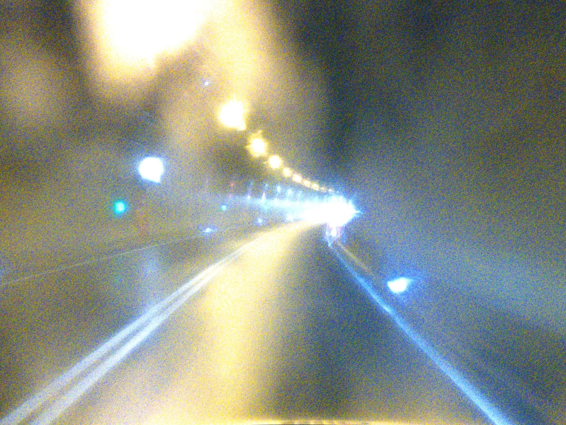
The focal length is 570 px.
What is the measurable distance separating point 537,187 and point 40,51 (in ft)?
36.8

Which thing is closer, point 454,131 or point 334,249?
point 454,131

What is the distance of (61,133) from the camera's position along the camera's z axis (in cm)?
1729

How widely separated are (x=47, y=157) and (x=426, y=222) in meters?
10.9

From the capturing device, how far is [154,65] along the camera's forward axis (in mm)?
14876

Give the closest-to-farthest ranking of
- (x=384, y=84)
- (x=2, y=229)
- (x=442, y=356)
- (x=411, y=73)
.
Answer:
1. (x=442, y=356)
2. (x=411, y=73)
3. (x=2, y=229)
4. (x=384, y=84)

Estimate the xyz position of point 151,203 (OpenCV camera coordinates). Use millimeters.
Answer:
(-6396, -405, 28060)

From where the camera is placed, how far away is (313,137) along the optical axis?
29577 millimetres

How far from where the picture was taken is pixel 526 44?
7.56 meters

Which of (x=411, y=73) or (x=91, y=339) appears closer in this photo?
(x=91, y=339)

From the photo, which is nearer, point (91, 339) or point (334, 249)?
point (91, 339)

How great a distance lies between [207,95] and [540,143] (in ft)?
43.6

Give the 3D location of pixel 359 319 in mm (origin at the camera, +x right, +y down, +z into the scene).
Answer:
(1083, 1448, 8090)

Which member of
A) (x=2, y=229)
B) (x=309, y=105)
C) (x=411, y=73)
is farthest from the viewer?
(x=309, y=105)

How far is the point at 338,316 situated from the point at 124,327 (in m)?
3.15

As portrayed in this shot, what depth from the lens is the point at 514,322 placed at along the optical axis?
23.9 ft

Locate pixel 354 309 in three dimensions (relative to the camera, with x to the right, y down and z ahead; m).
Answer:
(1.13, 1.46, 8.96)

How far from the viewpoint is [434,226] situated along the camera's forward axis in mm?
12977

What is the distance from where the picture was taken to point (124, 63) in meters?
15.0

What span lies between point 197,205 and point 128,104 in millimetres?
20072

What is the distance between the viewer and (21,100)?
48.2 ft

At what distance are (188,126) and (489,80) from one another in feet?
61.4

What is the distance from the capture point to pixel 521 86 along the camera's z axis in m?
8.00
